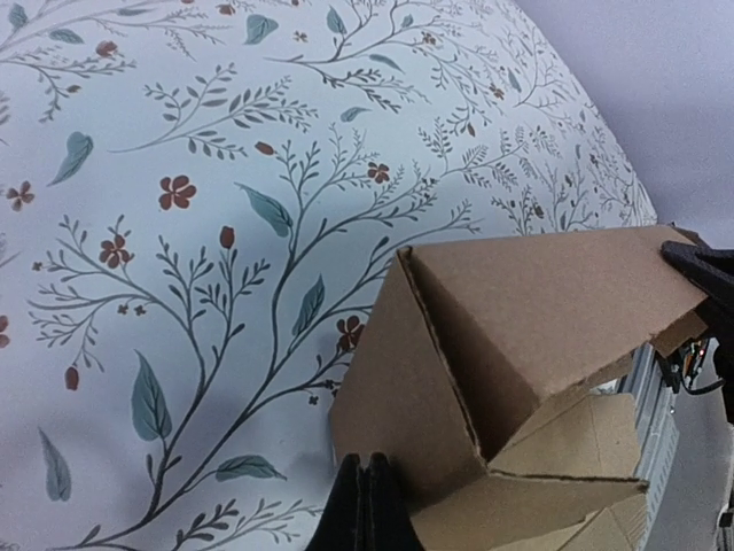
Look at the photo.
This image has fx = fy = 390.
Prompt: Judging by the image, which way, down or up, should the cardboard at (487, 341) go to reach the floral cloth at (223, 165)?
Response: up

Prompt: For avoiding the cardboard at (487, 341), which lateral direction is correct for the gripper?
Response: left

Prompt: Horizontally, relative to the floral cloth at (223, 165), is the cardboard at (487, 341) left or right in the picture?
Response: right

